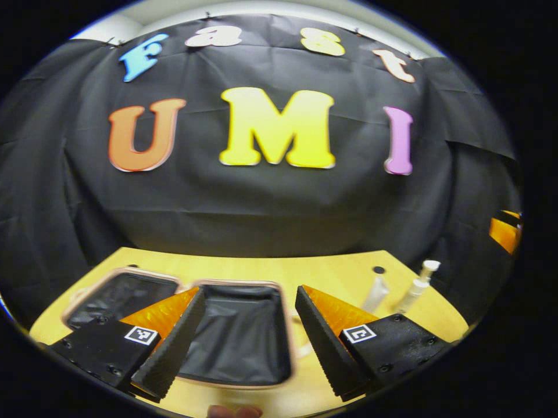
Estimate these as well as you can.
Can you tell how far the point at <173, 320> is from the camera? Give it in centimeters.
7.8
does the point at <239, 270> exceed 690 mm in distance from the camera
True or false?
false
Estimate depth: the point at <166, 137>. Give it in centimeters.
48.2
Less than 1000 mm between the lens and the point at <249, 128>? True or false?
true
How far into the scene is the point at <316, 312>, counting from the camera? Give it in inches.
3.9
